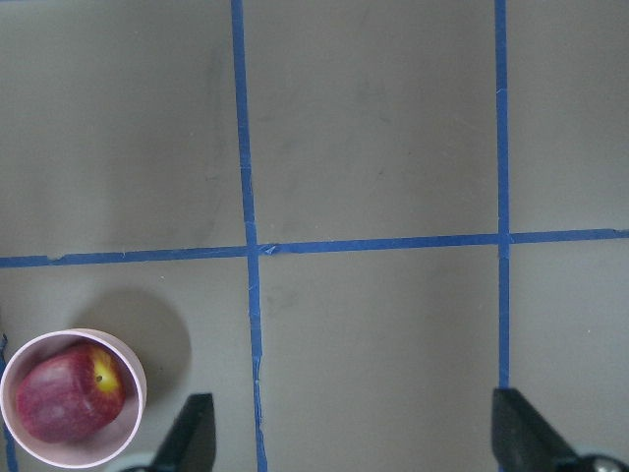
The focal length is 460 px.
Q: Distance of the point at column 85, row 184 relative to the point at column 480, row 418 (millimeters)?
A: ~431 millimeters
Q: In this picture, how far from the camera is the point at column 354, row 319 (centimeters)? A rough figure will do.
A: ~43 centimeters
